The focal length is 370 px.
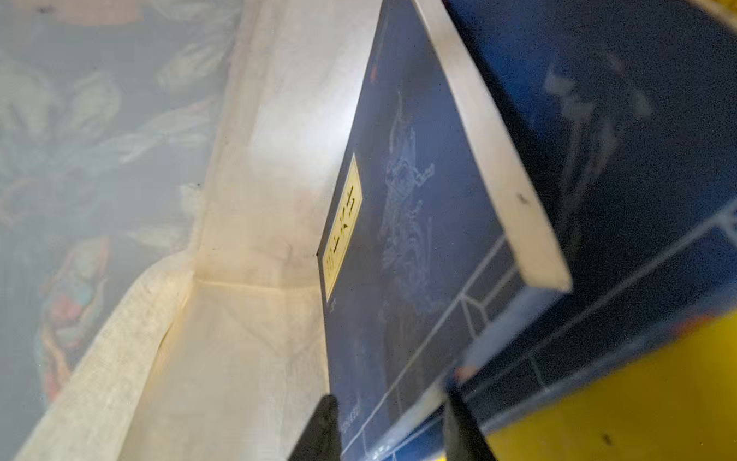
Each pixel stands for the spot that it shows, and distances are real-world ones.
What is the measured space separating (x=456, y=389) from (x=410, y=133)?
2.62 inches

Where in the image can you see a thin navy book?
(405, 202)

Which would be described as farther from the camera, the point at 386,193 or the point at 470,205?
the point at 386,193

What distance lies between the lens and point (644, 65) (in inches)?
2.37

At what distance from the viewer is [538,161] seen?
0.269 ft

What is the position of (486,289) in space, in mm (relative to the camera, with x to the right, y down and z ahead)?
(23, 10, 70)

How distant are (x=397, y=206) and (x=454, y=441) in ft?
0.195

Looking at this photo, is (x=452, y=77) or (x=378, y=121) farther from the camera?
(x=378, y=121)

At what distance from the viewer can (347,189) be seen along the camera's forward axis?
169mm

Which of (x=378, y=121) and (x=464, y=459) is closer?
(x=464, y=459)

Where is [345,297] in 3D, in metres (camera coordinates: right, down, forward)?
(-0.009, 0.027, 0.161)

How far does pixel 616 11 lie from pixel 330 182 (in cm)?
16.3

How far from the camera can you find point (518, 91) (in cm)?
8.8

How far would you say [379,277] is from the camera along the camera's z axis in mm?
125

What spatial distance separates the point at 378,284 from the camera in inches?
4.97

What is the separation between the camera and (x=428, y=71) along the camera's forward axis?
9.9 cm

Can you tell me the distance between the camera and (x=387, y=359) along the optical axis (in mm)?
115

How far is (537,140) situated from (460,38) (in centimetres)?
4.0
